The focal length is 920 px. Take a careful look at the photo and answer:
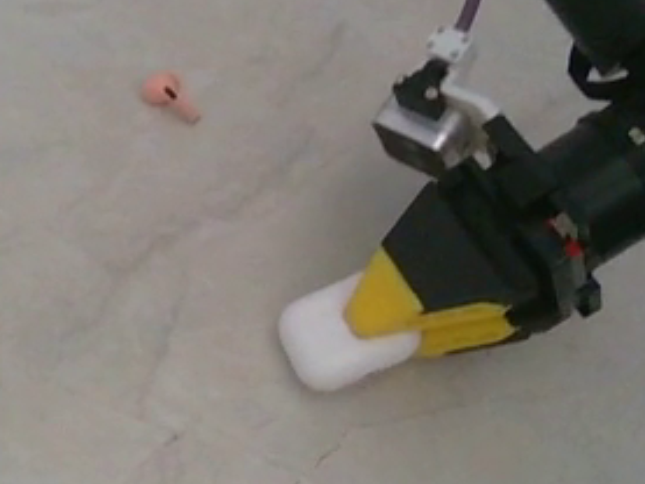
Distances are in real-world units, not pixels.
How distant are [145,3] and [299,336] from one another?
225mm

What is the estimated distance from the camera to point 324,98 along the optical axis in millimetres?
525

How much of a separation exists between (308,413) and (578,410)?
147 mm

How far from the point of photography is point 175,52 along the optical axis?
499 mm

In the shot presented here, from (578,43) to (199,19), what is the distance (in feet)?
0.711

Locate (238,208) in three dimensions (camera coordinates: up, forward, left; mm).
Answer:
(17, 456, 43)

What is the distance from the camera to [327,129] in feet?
1.680

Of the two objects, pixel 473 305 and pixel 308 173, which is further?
pixel 308 173

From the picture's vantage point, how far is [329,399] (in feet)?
1.370

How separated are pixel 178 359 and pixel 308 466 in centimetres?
7.2

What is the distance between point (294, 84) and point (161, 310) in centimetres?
17.5

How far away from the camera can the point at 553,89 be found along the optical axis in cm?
61.7

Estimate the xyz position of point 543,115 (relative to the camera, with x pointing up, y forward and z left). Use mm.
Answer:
(81, 599, -138)

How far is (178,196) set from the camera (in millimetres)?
446

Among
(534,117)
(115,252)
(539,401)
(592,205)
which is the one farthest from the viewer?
(534,117)

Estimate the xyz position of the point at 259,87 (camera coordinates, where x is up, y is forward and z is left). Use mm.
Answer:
(87, 511, 36)

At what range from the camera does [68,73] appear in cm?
46.1

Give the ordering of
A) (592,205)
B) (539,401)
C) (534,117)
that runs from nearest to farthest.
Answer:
1. (592,205)
2. (539,401)
3. (534,117)

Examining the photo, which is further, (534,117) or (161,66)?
(534,117)

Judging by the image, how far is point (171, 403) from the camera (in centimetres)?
38.4

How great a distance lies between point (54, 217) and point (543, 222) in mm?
213

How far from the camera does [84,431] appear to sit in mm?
362
